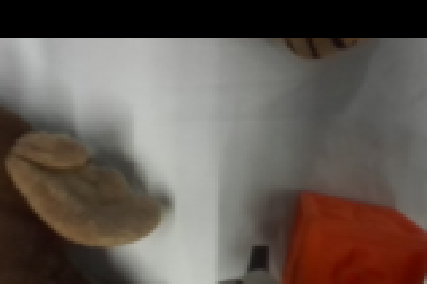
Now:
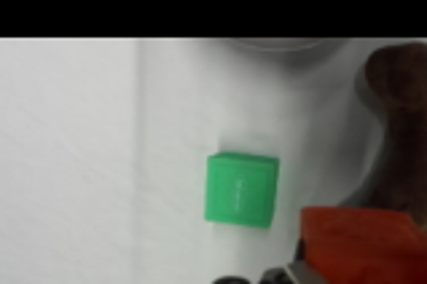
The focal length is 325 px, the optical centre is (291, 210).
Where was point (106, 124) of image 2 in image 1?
out of view
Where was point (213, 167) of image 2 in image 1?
out of view
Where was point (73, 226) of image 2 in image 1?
out of view
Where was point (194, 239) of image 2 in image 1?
out of view
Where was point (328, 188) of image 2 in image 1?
out of view
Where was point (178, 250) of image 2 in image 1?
out of view
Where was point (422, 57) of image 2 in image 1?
out of view
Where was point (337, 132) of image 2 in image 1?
out of view
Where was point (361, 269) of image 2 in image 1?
moved
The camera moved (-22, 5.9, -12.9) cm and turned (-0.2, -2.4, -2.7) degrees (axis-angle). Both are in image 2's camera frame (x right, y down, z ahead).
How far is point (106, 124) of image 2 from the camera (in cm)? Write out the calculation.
Match in image 1: out of view, so can't triangulate
Estimated depth ≈ 30.3 cm
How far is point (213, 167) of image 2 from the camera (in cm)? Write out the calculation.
Match in image 1: out of view, so can't triangulate
Estimated depth ≈ 25.5 cm
